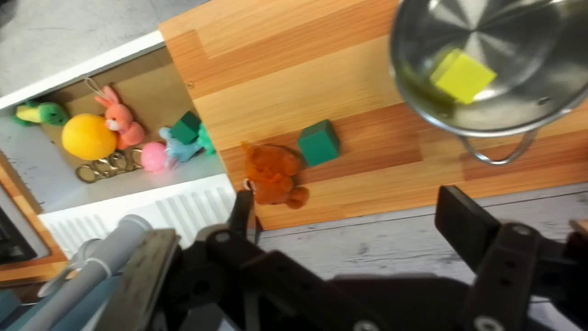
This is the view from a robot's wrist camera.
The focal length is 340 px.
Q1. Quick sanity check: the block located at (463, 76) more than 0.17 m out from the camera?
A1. yes

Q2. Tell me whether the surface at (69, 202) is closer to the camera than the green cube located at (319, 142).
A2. no

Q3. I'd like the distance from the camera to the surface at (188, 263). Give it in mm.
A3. 109

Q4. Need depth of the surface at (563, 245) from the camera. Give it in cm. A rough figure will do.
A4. 12

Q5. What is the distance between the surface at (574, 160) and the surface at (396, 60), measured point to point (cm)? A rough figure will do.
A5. 18

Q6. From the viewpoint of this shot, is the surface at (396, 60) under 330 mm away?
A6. yes

